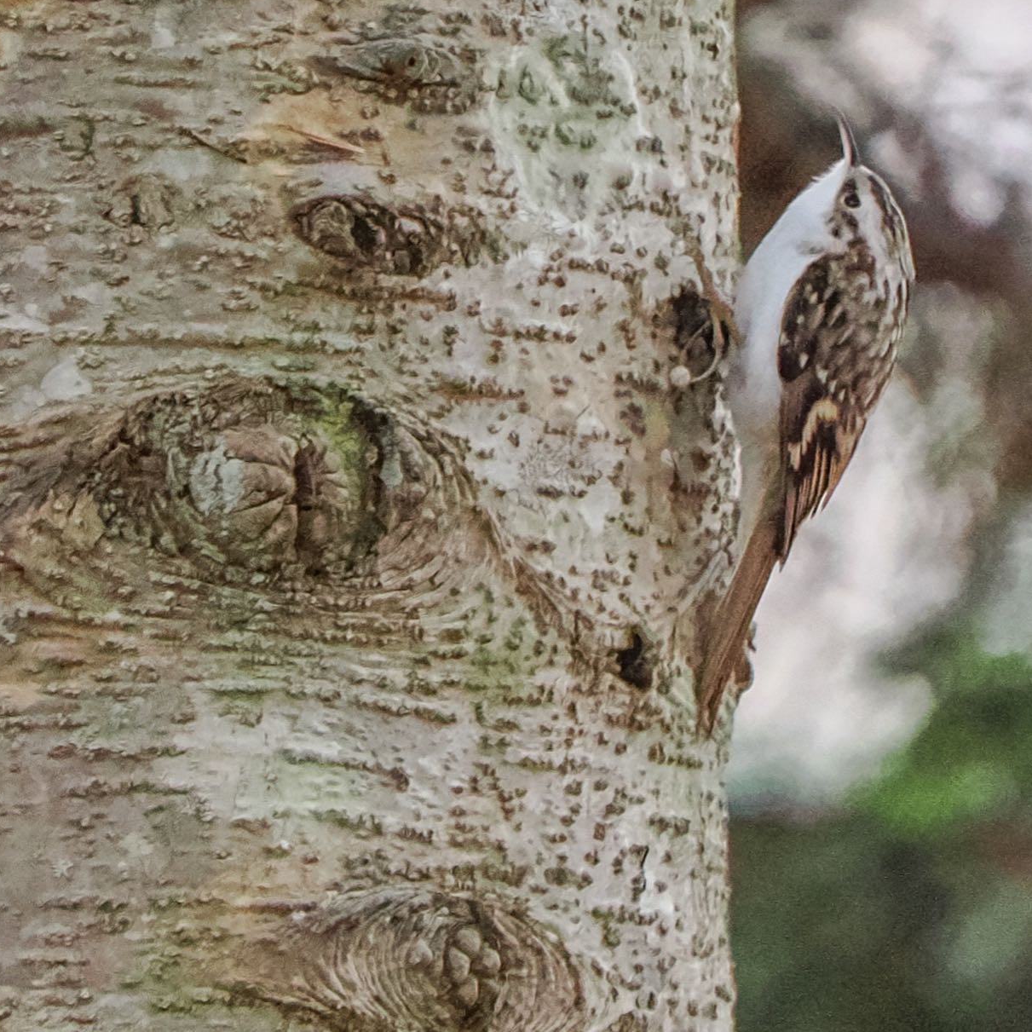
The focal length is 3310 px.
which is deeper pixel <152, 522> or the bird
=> the bird
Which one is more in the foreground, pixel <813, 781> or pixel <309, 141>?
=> pixel <309, 141>
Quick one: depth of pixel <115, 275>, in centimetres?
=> around 41.7 cm
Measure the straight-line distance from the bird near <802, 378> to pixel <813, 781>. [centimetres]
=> around 10.7 cm
